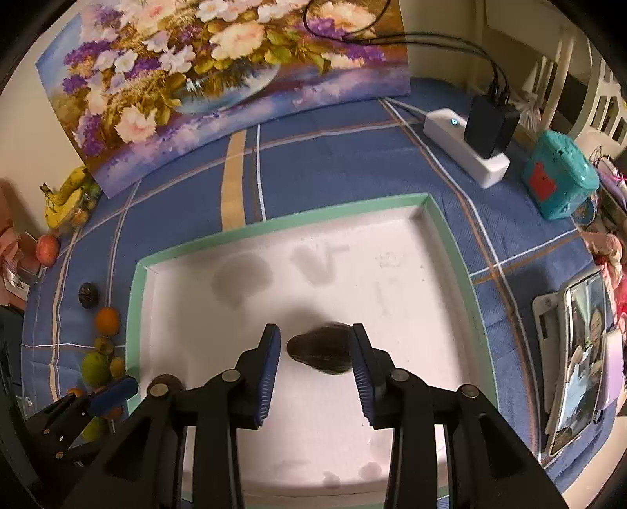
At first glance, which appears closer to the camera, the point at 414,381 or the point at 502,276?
the point at 414,381

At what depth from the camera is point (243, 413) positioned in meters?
0.06

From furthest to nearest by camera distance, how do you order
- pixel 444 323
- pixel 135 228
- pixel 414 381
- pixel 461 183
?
pixel 135 228 > pixel 461 183 > pixel 444 323 > pixel 414 381

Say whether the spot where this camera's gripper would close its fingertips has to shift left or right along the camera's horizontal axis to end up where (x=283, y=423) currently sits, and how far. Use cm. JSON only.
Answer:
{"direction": "left", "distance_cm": 2.3}

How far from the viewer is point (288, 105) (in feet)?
0.96

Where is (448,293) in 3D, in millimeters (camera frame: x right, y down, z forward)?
(107, 19, 167)

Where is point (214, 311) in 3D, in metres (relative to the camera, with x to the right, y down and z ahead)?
(-0.087, 0.037, 0.198)

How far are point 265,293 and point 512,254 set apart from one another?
0.758ft

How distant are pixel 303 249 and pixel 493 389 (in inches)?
7.37

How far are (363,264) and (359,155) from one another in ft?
0.44

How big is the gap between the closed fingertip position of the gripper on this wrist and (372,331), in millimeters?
60

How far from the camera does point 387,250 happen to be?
193 mm

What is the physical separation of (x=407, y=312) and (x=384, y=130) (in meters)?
0.23

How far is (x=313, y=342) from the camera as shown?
0.15m

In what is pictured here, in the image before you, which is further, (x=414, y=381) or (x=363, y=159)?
(x=363, y=159)

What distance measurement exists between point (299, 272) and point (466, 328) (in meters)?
0.14

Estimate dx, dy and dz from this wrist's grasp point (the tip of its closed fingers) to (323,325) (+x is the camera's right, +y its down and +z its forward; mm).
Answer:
(7, 7, 48)

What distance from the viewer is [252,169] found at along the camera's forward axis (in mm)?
258

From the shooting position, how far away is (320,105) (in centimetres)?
30.0

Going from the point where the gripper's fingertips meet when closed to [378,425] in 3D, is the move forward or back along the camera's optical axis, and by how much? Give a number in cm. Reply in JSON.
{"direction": "back", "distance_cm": 6.6}

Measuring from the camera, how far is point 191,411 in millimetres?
60

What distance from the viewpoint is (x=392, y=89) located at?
0.28m

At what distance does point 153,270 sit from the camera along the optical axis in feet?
0.71

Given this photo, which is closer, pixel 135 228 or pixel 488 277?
pixel 488 277

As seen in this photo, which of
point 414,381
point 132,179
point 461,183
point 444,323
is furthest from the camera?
point 132,179

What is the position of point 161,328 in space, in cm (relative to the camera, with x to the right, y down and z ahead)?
(-15.0, 6.0, 20.0)

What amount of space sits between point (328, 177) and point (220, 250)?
0.13m
